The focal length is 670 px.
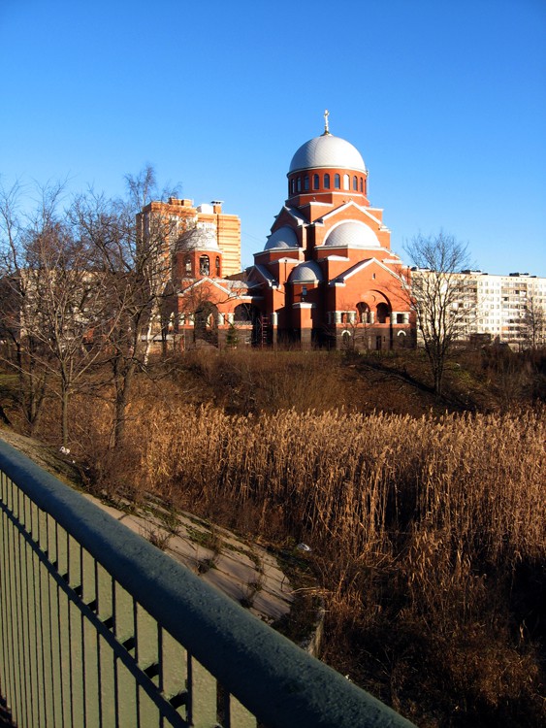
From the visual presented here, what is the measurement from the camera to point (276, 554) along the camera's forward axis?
7789mm

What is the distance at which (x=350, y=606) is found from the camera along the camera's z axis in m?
6.49

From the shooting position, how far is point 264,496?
9719 mm

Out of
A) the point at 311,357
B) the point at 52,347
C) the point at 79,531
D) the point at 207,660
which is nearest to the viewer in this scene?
the point at 207,660

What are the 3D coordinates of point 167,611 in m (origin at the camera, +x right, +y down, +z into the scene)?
(-0.20, 0.46, 1.25)

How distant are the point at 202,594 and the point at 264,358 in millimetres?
23995

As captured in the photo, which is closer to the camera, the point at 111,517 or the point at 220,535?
the point at 111,517

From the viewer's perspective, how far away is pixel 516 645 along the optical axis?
20.4 feet

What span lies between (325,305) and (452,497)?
1156 inches

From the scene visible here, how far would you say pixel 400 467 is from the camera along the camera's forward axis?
941 centimetres

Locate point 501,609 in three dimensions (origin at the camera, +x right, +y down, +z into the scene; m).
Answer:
(2.26, 2.42, 6.65)

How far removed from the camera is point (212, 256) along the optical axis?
128 ft

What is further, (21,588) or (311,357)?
(311,357)

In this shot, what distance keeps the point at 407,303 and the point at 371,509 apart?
87.9 ft

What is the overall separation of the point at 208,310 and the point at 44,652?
17.7m

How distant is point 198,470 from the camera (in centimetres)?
1050

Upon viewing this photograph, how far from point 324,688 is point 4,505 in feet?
7.71

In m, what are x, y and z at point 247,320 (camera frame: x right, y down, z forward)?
(-1.44, -2.47, 38.53)

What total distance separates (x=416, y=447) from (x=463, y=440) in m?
0.68

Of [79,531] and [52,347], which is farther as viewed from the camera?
[52,347]

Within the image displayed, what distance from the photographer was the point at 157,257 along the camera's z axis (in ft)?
53.8

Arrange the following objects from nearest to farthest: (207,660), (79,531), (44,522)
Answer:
(207,660), (79,531), (44,522)

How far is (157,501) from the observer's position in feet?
27.5
